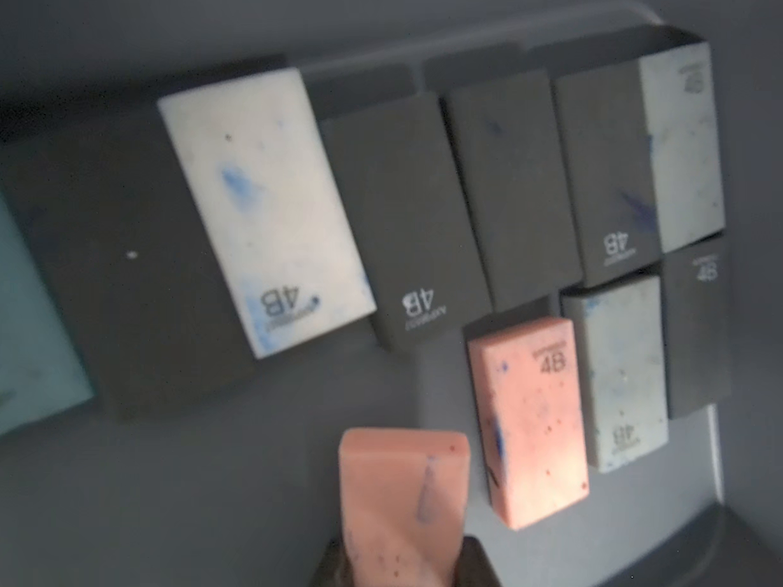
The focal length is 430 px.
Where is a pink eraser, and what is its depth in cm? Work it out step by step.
Pixel: (403, 470)
Edges: (343, 535), (461, 541)
Size in pixels = sqrt((461 - 343)^2 + (541 - 535)^2) = 118 px
Real size ≈ 2.3 cm
Distance from the camera = focal length * real size / size in pixels = 430 * 2.3 / 118 = 8.4 cm
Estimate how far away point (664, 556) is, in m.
0.140
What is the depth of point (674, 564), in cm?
14.1
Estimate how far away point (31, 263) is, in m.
0.064
